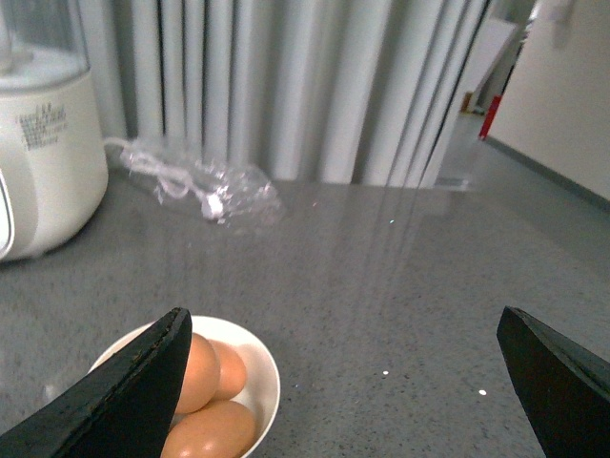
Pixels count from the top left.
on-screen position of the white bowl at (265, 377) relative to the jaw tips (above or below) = below
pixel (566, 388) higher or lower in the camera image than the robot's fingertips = lower
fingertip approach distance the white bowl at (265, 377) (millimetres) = 99
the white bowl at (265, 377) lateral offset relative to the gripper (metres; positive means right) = -0.04
